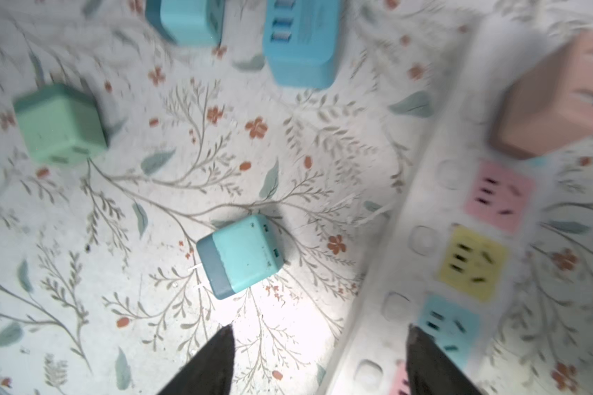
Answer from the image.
Considering the green plug at (60, 124) and the teal plug at (239, 255), the object farther from the gripper's fingertips is the green plug.
Carrying the white power strip to the green plug at (60, 124) means a horizontal move to the left in the frame.
The gripper lines up with the pink plug at (565, 95) by moving to the right.
